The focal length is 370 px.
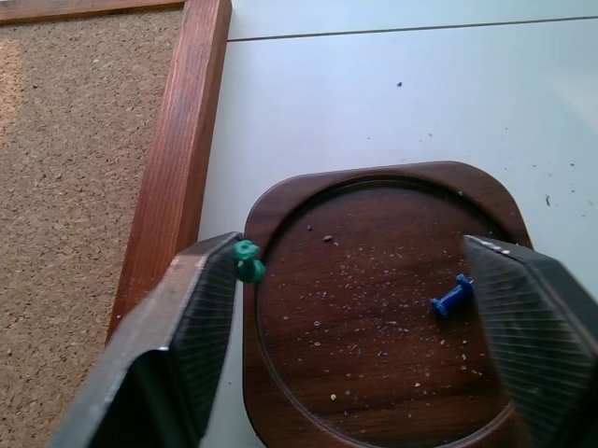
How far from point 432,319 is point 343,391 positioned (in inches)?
1.55

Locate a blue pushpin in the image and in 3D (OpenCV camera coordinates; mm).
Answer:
(450, 297), at (55, 26, 129)

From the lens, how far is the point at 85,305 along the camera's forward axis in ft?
0.44

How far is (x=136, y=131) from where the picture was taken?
0.556ft

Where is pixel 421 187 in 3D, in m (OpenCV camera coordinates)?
(0.052, -0.015, 0.148)

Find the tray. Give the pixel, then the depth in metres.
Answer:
(374, 308), 0.130 metres

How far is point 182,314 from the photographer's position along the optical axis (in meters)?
0.06

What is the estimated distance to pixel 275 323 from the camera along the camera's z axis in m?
0.13

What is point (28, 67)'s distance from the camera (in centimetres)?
19.7

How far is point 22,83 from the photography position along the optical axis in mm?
192

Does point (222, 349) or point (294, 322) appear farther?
point (294, 322)

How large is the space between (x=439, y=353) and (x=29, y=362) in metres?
0.14

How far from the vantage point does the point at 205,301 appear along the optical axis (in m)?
0.07

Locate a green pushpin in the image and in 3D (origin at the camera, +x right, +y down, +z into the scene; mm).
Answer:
[246, 261], at (-13, 10, 99)

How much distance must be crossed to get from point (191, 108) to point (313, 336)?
0.11 m

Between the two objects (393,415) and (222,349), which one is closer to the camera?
(222,349)

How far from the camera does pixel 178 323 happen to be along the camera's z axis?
0.202 feet

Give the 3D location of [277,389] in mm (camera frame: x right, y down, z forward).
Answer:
(-5, 51, 112)

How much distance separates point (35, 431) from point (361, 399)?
10.3 cm

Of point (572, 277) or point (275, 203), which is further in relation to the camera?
point (275, 203)
